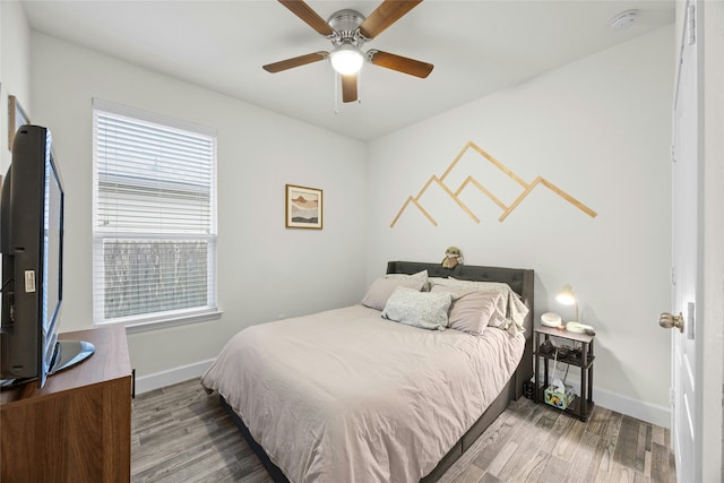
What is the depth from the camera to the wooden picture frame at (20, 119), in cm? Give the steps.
Edge pixels: (10, 94), (10, 151)
Actual size parallel to the image plane ≈ 29.4 cm
Size in the image = 151 − 94 = 57 px
Focal length ≈ 300 px
Depth = focal length × actual size ÷ size in the image = 300 × 29.4 ÷ 57 = 154.7 cm
